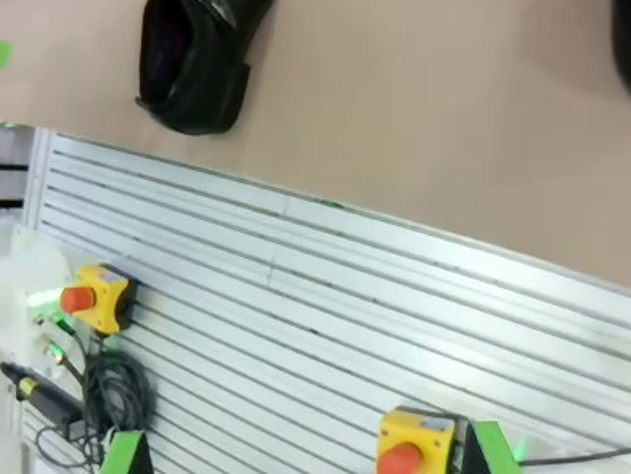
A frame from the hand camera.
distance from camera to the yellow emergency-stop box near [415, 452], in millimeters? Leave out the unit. 546
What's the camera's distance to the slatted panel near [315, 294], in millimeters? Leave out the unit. 682
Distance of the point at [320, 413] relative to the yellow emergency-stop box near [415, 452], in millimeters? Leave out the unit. 167
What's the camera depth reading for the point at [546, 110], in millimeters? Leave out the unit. 425
